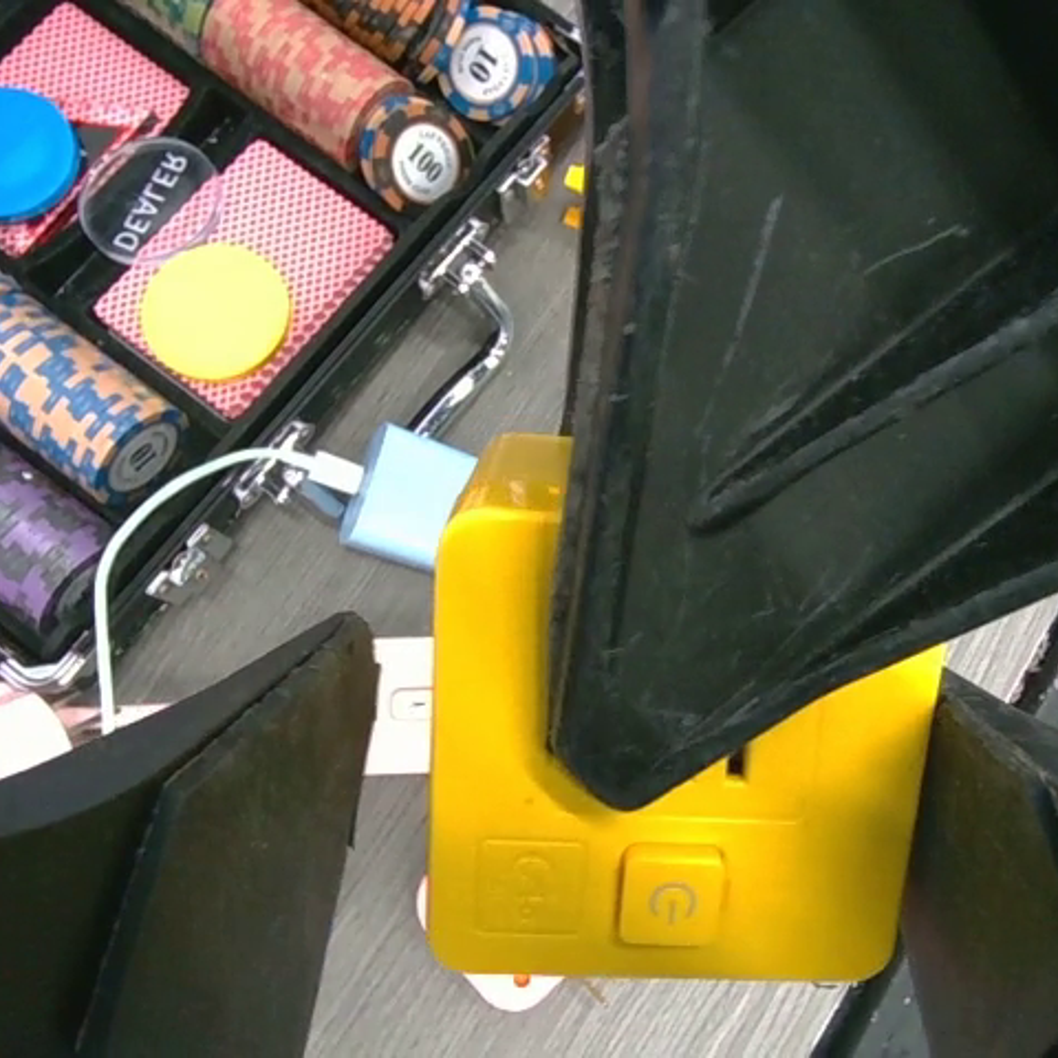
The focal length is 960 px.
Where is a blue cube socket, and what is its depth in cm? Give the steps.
Location: (419, 472)
Edge pixels: (383, 558), (427, 440)
Size in the image = √((427 − 383)² + (558 − 440)²) = 126 px
Real size ≈ 4.2 cm
Depth = focal length × real size ÷ size in the image = 960 × 4.2 ÷ 126 = 32.0 cm
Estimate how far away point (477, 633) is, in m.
0.10
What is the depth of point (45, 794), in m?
0.08
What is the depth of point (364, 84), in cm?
33.1
